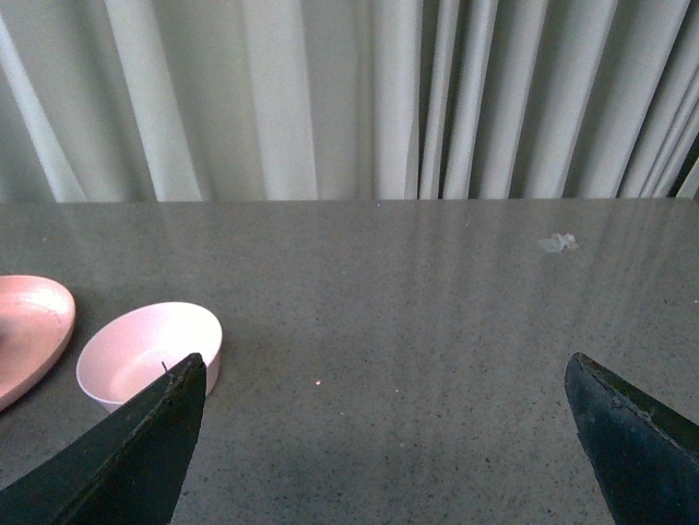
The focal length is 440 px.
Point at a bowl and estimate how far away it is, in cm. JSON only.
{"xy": [151, 338], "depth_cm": 41.3}
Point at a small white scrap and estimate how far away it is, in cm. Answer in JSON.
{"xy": [554, 245], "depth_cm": 58.8}
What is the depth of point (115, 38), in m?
0.570
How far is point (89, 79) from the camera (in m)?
0.617
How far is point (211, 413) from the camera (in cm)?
36.1
